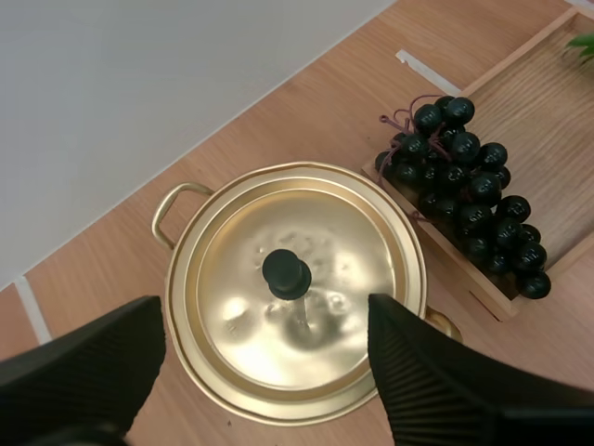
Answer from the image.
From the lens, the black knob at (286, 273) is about 20.8 cm away.
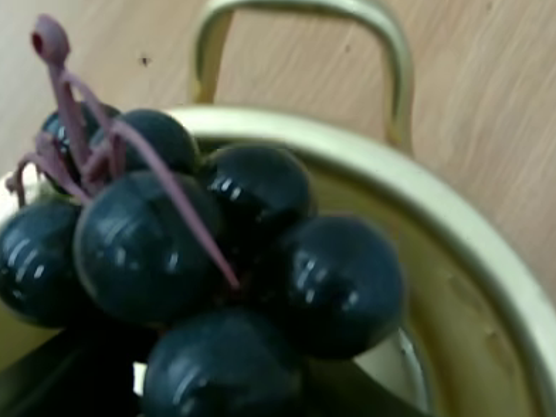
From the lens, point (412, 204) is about 11.9 cm away.
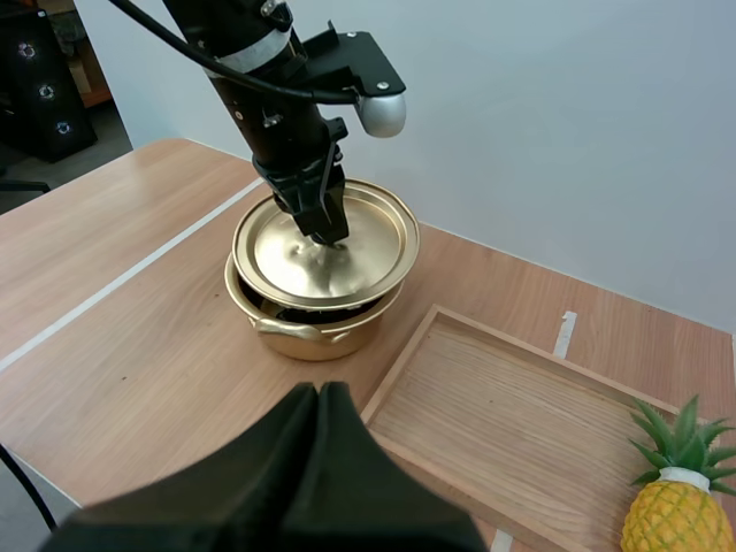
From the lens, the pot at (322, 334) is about 35.3 cm away.
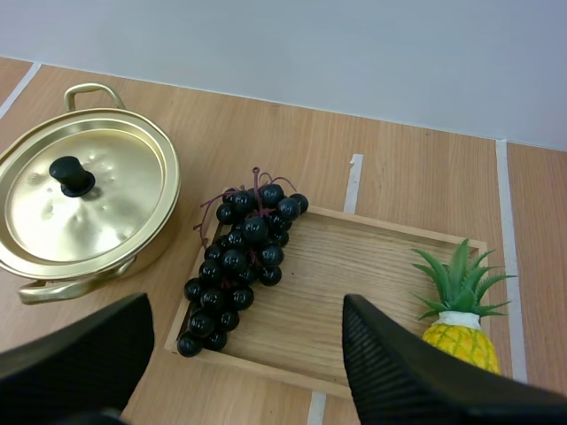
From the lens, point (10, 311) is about 31.8 cm away.
